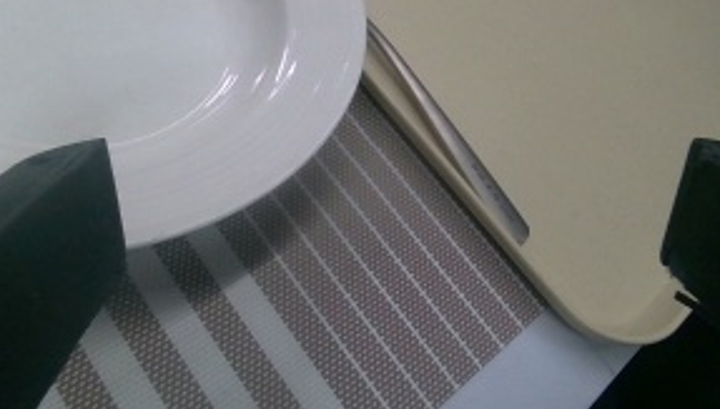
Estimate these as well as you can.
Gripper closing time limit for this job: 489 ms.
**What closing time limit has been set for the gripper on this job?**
The gripper closing time limit is set to 489 ms.

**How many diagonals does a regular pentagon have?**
Five diagonals

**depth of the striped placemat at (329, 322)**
19.0 centimeters

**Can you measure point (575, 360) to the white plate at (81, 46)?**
22.7 centimeters

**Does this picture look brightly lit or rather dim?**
It looks rather dim, with muted colours and a slightly soft image.

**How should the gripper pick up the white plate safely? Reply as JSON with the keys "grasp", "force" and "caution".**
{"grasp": "pinch the rim", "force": "gentle but firm", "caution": "keep it level and avoid knocking it, as the glossy surface may be slippery"}

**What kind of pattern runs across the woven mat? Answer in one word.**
Stripes

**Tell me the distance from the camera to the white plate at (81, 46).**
20.9 centimeters

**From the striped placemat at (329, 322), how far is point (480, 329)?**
5.8 centimeters

